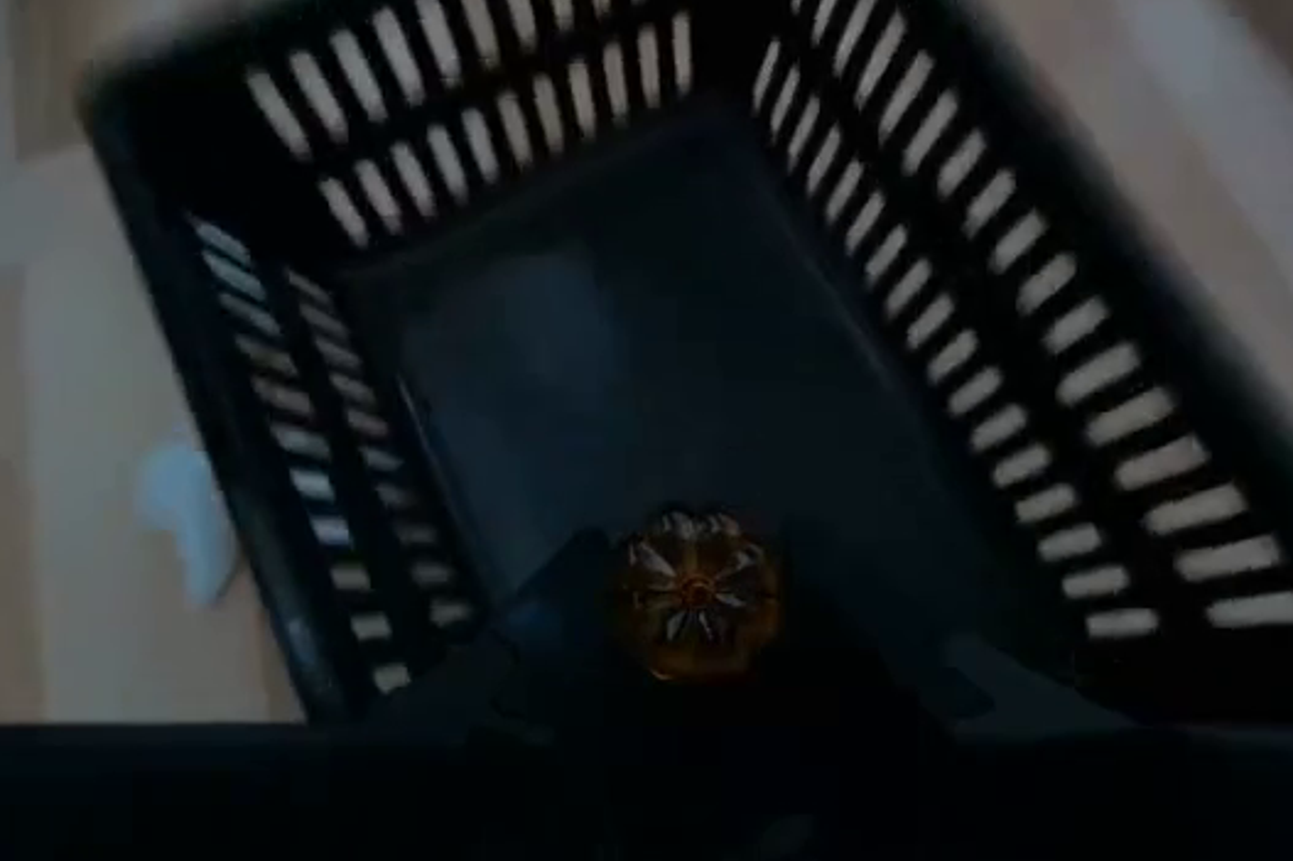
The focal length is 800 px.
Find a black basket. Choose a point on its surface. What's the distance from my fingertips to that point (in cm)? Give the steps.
Where the fingertips would meet: at (683, 560), depth: about 10.9 cm
Black basket: at (612, 246), depth: about 17.3 cm
Forward = object depth - fingertip depth = 17.3 - 10.9 = 6.4 cm
Right of the fingertips: about -0.9 cm
Down from the fingertips: about -5.7 cm
Total distance = sqrt(forward^2 + right^2 + down^2) = sqrt(6.4^2 + (-0.9)^2 + (-5.7)^2) = 8.6 cm
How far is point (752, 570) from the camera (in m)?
0.102
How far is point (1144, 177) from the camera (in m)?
0.166
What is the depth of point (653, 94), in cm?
17.4
